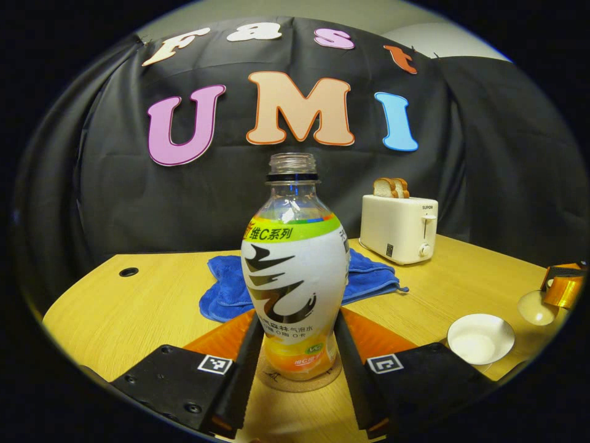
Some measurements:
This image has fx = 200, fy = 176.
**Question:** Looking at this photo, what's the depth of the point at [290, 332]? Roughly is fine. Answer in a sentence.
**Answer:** The depth is 10 centimeters.

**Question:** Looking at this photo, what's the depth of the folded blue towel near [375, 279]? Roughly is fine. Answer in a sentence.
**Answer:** The depth is 29 centimeters.

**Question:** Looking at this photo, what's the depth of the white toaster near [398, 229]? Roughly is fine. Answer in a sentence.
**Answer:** The depth is 39 centimeters.

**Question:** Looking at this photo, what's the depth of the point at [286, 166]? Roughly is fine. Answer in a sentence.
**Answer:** The depth is 9 centimeters.

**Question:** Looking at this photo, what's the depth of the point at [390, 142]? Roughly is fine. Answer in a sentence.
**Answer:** The depth is 60 centimeters.

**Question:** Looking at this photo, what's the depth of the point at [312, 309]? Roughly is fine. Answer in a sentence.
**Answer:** The depth is 9 centimeters.

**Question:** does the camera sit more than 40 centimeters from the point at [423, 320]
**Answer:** no

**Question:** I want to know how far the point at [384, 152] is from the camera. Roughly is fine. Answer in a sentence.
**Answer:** Its depth is about 61 centimeters.

